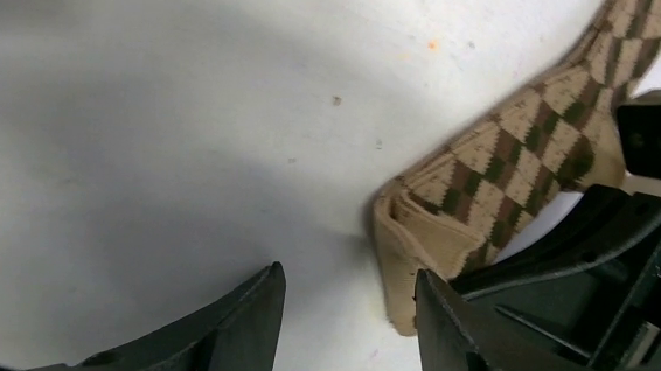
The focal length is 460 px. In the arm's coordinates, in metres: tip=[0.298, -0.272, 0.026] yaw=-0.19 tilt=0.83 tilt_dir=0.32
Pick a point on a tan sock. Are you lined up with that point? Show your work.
Tan sock: at (445, 216)
Where the gripper would land if lowered vertically: (314, 255)
Offset right in the picture ≈ 0.059 m
Offset up in the picture ≈ -0.002 m
Picture right, in the arm's axes = (cos(yaw), sin(yaw)) = (cos(-0.19), sin(-0.19)) = (0.982, -0.189)
Picture up, in the arm's axes = (-sin(yaw), cos(yaw)) = (0.189, 0.982)
Move = offset right * picture right + offset up * picture up = 0.059 * (0.982, -0.189) + (-0.002) * (0.189, 0.982) = (0.058, -0.013) m
Goal = tip + move = (0.298, -0.272) + (0.058, -0.013) = (0.356, -0.285) m
Length of the move = sqrt(0.058^2 + (-0.013)^2) = 0.059 m
Lined up (within 0.02 m)? 0.059 >= 0.02, so no
